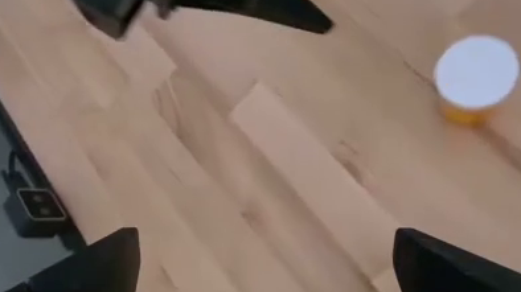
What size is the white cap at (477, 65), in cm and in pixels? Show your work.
Real span ≈ 4.5 cm
Opposite edges: (477, 36), (477, 109)
Span in pixels = 109 - 36 = 73 px
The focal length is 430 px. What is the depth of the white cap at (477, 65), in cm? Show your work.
Distance from the camera = focal length · real span / span in pixels = 430 · 4.5 / 73 = 26.5 cm
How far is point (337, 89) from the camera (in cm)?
35.8
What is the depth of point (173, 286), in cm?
39.7
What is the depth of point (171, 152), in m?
0.418
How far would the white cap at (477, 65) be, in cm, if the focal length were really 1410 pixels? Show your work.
Distance from the camera = focal length · real span / span in pixels = 1410 · 4.5 / 73 = 86.9 cm
